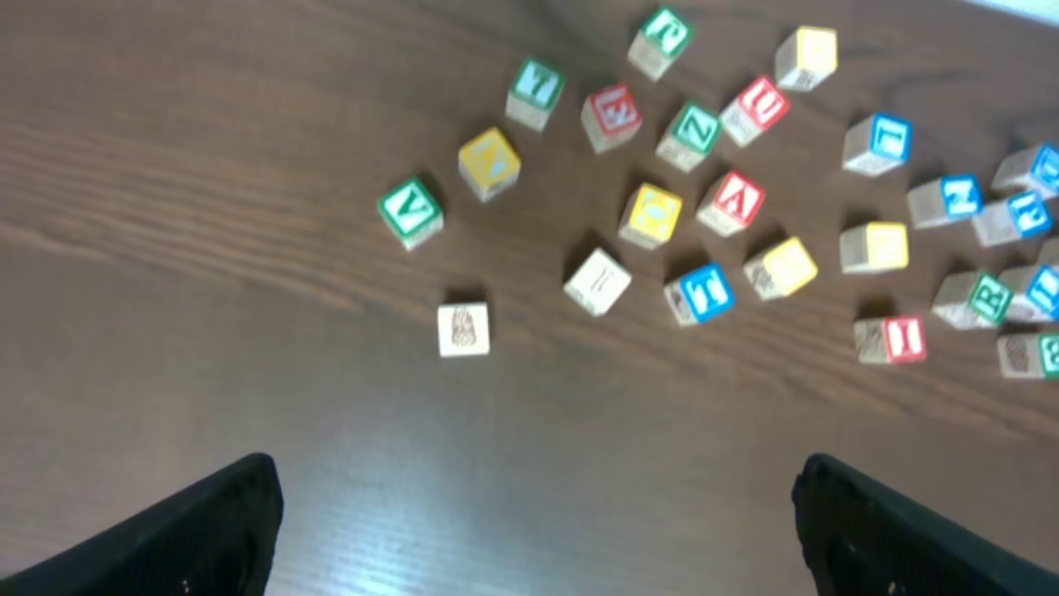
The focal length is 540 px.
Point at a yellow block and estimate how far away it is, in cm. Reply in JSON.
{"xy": [788, 262], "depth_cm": 36.3}
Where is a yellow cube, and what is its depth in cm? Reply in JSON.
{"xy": [490, 164], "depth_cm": 34.6}
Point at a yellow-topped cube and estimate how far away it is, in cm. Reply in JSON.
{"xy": [806, 57], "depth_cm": 38.4}
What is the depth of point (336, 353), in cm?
35.0
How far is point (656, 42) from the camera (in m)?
0.37
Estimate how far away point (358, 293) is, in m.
0.36
